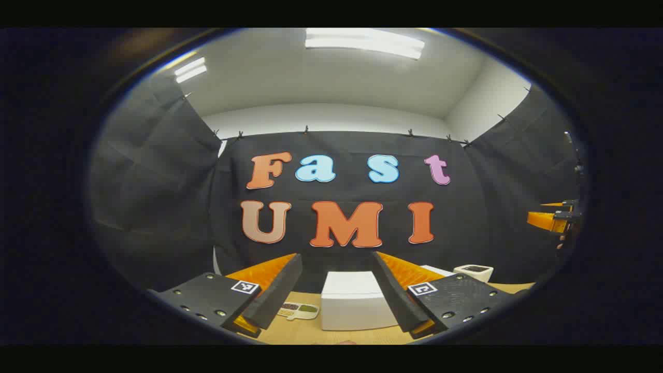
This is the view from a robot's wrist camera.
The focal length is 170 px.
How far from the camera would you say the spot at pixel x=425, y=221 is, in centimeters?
The distance between the lens and the spot at pixel x=425, y=221 is 70.7 cm.
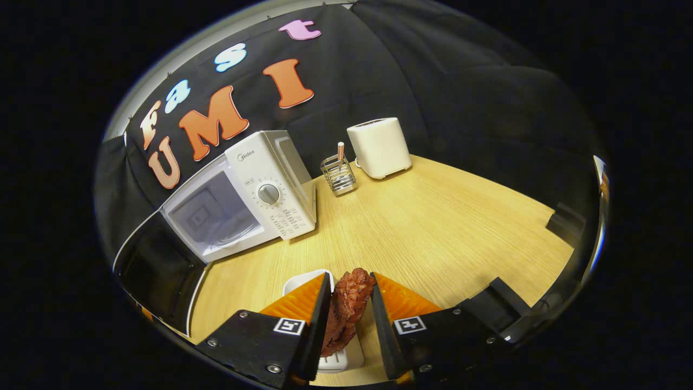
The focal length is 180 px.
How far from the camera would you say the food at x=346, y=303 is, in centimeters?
The distance between the lens and the food at x=346, y=303 is 10.6 cm.
